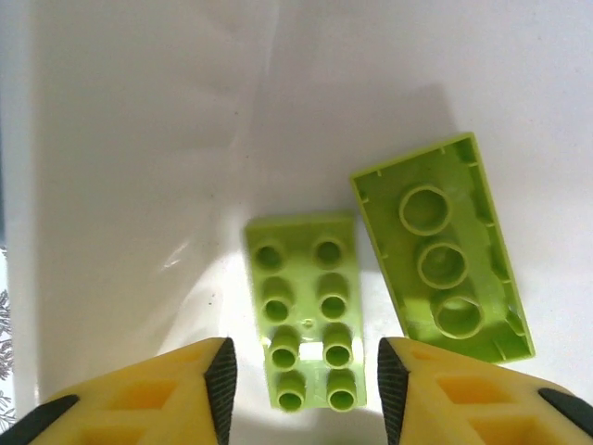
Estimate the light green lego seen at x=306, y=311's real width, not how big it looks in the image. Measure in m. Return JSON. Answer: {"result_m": 0.032}
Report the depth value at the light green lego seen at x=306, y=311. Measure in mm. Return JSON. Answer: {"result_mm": 109}
